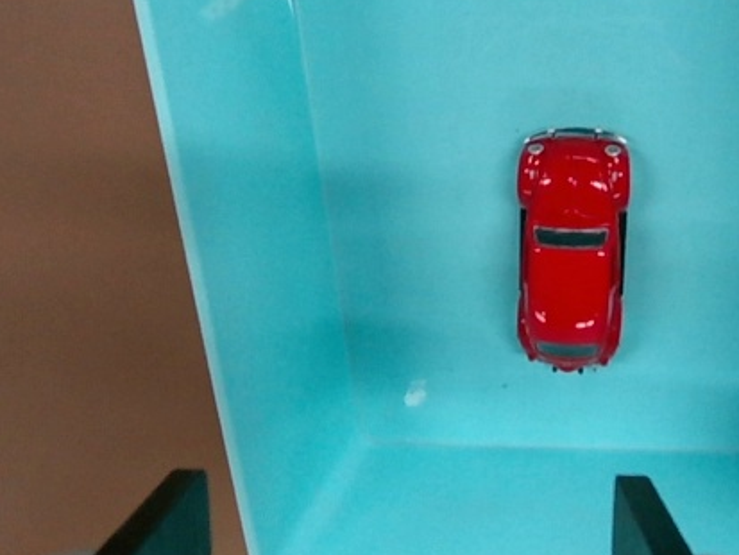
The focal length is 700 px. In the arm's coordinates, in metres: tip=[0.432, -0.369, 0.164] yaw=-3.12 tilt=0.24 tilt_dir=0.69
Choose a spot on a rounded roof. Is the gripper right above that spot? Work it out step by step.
Rounded roof: at (569, 285)
Spot straight below the gripper: (502, 273)
Error right in the picture ≈ 0.031 m
Error up in the picture ≈ 0.007 m
Picture right, in the arm's axes = (cos(yaw), sin(yaw)) = (cos(-3.12), sin(-3.12)) = (-1.000, -0.022)
Picture up, in the arm's axes = (-sin(yaw), cos(yaw)) = (0.022, -1.000)
Move = error right × picture right + error up × picture up = 0.031 × (-1.000, -0.022) + 0.007 × (0.022, -1.000) = (-0.031, -0.008) m
Goal = tip + move = (0.432, -0.369) + (-0.031, -0.008) = (0.401, -0.377) m
Distance to move = √((-0.031)² + (-0.008)²) = 0.032 m
Lined up (within 0.02 m)? 0.032 ≥ 0.02, so no
